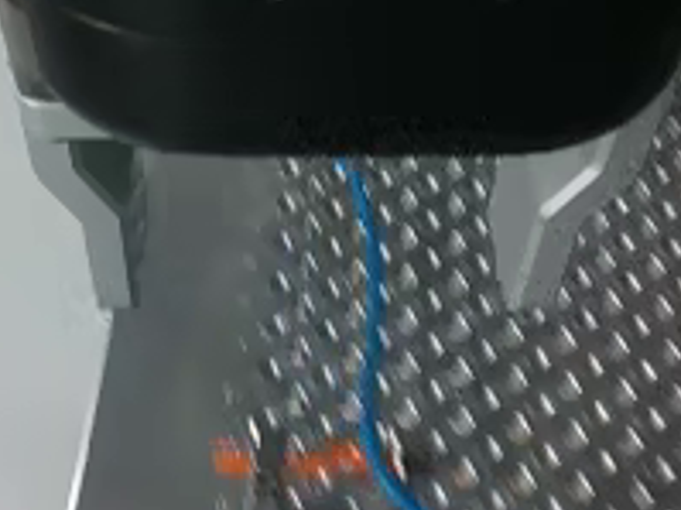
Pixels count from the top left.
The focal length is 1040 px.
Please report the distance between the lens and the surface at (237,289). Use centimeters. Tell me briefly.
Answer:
Around 41cm.
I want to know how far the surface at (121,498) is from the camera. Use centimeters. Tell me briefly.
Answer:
35cm or so.
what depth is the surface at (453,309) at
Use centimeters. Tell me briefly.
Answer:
It's 41cm away.
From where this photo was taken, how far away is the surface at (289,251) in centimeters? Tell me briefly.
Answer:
42cm.
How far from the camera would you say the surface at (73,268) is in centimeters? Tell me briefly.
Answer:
41cm or so.
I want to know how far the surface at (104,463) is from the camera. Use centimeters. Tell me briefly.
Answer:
36cm or so.
